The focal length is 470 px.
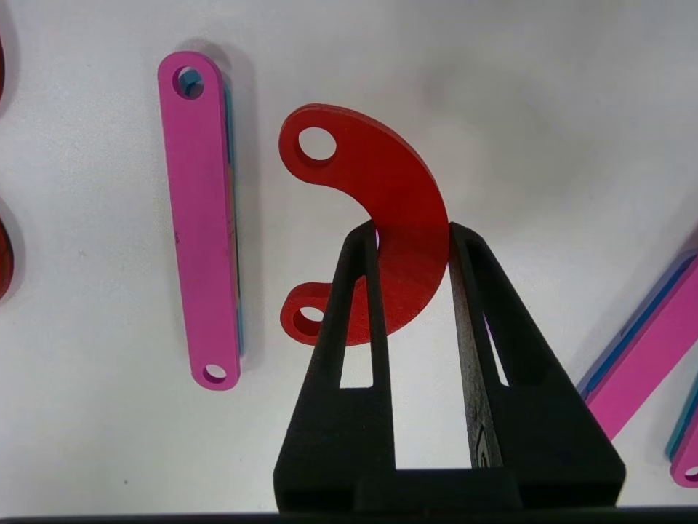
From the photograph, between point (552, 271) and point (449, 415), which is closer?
point (552, 271)

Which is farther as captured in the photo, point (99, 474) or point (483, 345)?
point (99, 474)

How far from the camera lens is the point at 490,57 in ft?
0.478

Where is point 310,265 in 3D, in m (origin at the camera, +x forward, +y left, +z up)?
(0.183, 0.015, -0.001)

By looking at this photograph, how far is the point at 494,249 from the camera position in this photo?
6.78 inches

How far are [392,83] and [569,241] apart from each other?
0.086 meters

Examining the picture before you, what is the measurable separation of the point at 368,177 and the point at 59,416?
0.204 m

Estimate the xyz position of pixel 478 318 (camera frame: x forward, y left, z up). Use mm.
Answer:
(91, -26, -11)

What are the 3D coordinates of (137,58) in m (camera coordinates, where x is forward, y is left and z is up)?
(0.158, 0.069, 0.067)

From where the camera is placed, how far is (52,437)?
0.773 ft

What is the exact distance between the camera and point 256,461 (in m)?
0.230

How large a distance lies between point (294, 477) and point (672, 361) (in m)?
0.169

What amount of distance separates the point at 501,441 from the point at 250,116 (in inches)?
5.22

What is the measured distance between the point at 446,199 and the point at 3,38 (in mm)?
156

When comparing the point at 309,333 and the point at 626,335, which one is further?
the point at 626,335

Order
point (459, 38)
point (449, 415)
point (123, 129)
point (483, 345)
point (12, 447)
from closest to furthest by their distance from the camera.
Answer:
point (483, 345) → point (459, 38) → point (123, 129) → point (449, 415) → point (12, 447)

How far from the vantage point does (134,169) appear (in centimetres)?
17.4

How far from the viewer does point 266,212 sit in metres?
0.176

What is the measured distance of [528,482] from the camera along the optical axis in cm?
6.3

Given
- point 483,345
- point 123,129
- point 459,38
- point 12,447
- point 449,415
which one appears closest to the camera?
point 483,345

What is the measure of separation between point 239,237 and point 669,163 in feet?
0.511

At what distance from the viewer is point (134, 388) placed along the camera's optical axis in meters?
0.218

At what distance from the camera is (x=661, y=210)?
159 millimetres
